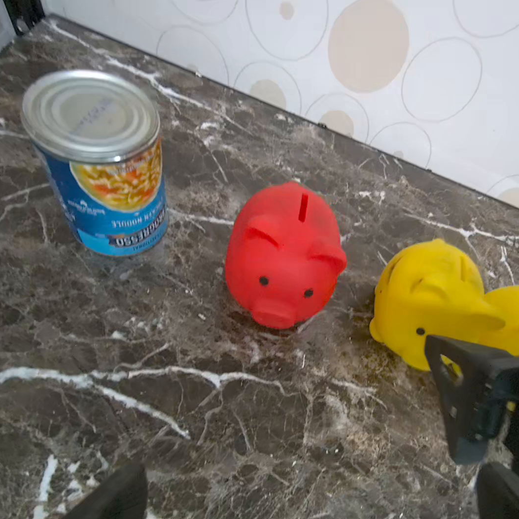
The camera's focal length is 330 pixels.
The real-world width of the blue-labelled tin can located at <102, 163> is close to 3.3 inches.
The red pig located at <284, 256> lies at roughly 9.8 inches from the camera.
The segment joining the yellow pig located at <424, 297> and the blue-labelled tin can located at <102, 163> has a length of 10.2 inches.
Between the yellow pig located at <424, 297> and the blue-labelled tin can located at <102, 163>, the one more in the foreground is the blue-labelled tin can.
